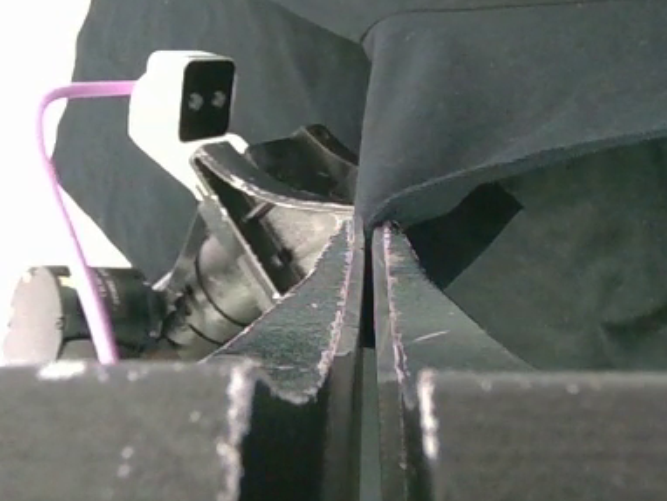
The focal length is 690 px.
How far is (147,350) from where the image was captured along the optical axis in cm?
34.0

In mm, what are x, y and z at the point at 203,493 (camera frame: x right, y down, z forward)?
(-7, 13, 36)

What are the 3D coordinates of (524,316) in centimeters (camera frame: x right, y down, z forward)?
(7.5, 2.6, 26.3)

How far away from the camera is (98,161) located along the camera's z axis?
1.721 ft

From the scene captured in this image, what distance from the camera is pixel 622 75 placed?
0.252 m

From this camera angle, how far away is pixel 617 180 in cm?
23.4

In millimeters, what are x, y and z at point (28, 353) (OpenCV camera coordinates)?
(-149, 50, 338)

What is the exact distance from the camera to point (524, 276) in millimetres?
260

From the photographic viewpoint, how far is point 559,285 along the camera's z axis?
252 millimetres

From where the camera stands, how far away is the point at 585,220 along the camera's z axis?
0.241 m

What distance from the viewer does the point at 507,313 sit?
0.878ft

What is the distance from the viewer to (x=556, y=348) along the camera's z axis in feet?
0.841
